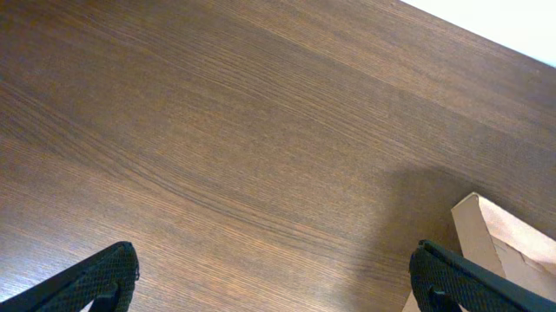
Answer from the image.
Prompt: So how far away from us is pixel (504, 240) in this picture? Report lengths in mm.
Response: Approximately 387 millimetres

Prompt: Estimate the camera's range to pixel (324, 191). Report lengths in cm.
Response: Approximately 38.5 centimetres

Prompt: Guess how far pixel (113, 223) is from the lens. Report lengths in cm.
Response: Approximately 34.6 centimetres

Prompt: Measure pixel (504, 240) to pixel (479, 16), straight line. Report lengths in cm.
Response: Approximately 33.4 centimetres

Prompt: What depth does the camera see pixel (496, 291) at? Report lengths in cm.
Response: Approximately 6.1 centimetres

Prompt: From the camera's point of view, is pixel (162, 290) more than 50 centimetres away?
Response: No

